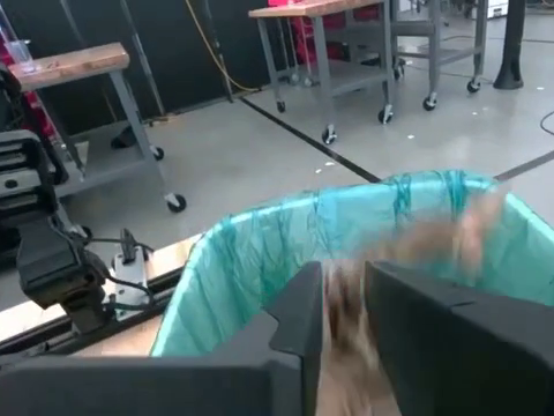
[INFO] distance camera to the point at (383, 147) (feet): 9.2
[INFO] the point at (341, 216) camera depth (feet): 0.7
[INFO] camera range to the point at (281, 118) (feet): 12.4
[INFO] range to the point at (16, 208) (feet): 0.8
